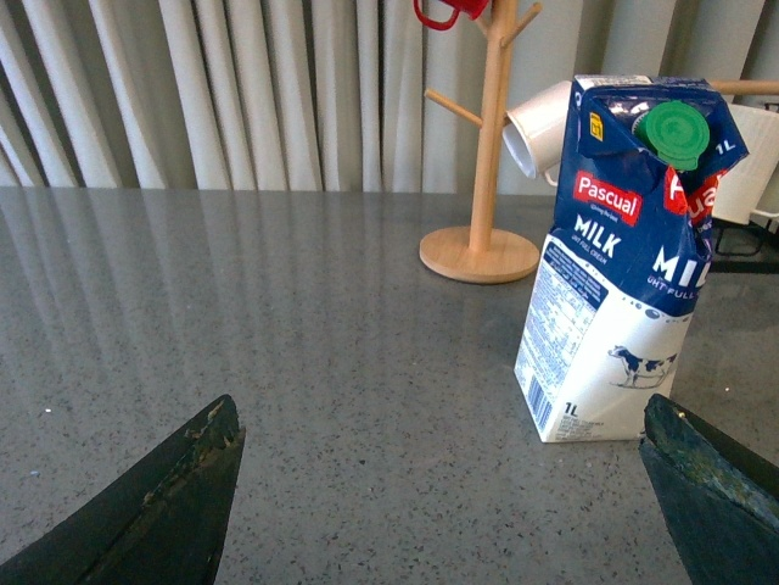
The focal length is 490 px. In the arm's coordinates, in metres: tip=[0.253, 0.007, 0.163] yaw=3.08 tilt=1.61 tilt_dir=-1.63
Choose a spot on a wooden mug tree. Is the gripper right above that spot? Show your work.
Wooden mug tree: pixel (477, 252)
Spot straight below the gripper: below the image
Error right in the image ≈ 0.088 m
Error up in the image ≈ 0.401 m
Image right, in the arm's axes = (cos(yaw), sin(yaw)) = (cos(3.08), sin(3.08)) = (-0.998, 0.062)
Image up, in the arm's axes = (-sin(yaw), cos(yaw)) = (-0.062, -0.998)
Move = error right × image right + error up × image up = 0.088 × (-0.998, 0.062) + 0.401 × (-0.062, -0.998) = (-0.113, -0.395) m
Target = tip + move = (0.253, 0.007) + (-0.113, -0.395) = (0.140, -0.388) m
Distance to move = √((-0.113)² + (-0.395)²) = 0.411 m
Lined up (within 0.02 m)? 0.411 ≥ 0.02, so no
